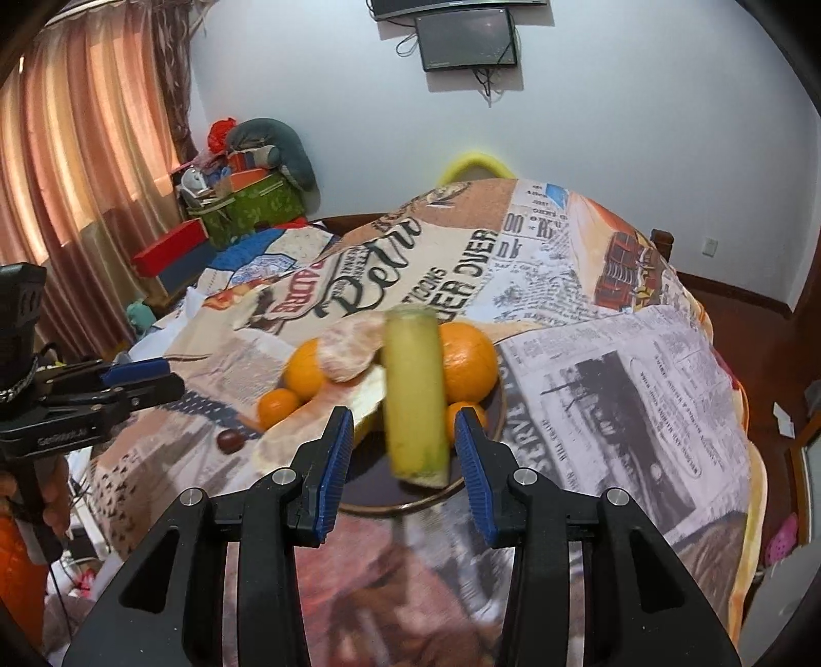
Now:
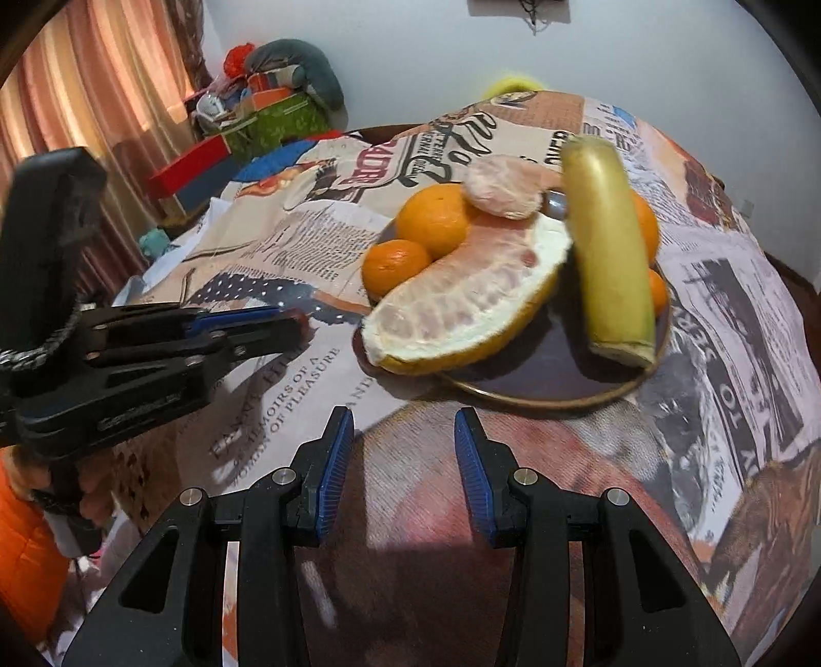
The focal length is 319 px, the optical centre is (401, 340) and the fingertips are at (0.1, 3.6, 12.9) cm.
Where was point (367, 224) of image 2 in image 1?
[282, 356]
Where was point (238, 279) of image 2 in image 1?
[193, 395]
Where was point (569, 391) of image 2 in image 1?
[383, 500]
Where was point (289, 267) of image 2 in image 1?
[224, 392]
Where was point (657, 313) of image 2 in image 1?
[453, 445]
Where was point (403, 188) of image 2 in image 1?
[315, 319]
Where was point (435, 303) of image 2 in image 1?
[288, 442]
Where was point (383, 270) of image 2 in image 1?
[266, 413]
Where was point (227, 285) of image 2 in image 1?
[186, 398]
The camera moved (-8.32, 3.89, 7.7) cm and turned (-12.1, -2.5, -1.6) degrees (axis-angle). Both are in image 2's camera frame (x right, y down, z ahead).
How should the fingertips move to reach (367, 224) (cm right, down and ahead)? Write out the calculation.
Match in image 1: (282, 356)
Lens distortion: too large to triangulate
Depth by eye ≈ 24.3 cm
Right of the camera ≈ -2.8 cm
Down from the camera ≈ -9.3 cm
Offset = (right, down, depth) - fingertips = (-2.8, -9.3, 24.3) - (0.1, 3.6, 12.9) = (-2.9, -12.9, 11.4) cm
Is that point where the fingertips would close? no
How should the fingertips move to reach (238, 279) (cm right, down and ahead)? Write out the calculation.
Match in image 1: (193, 395)
Lens distortion: too large to triangulate
Depth by eye ≈ 21.8 cm
Right of the camera ≈ -12.4 cm
Down from the camera ≈ -4.7 cm
Offset = (right, down, depth) - fingertips = (-12.4, -4.7, 21.8) - (0.1, 3.6, 12.9) = (-12.5, -8.3, 8.9) cm
Is that point where the fingertips would close? no
